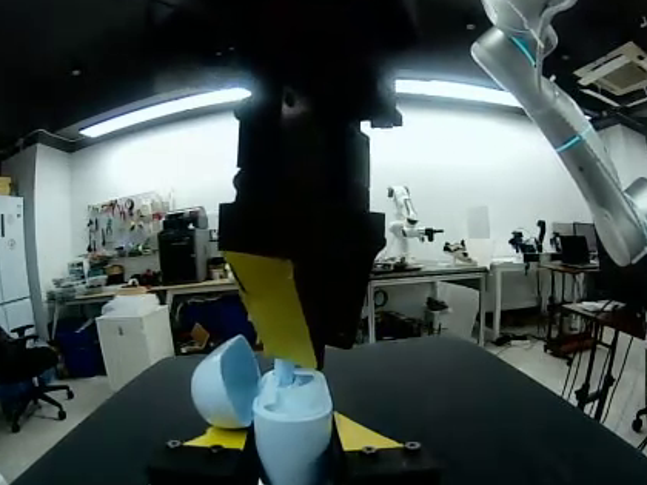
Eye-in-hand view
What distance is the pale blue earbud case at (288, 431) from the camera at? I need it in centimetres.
The camera is 8.3 cm from the pale blue earbud case at (288, 431).
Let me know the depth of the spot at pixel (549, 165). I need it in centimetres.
That's 318.0 cm.
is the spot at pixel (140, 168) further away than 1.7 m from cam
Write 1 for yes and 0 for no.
1
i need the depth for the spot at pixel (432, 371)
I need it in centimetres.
Approximately 49.1 cm.
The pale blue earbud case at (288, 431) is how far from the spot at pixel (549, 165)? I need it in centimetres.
Somewhere around 427.5 cm.
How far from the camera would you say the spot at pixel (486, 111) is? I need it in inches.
Looks like 126.9 in.
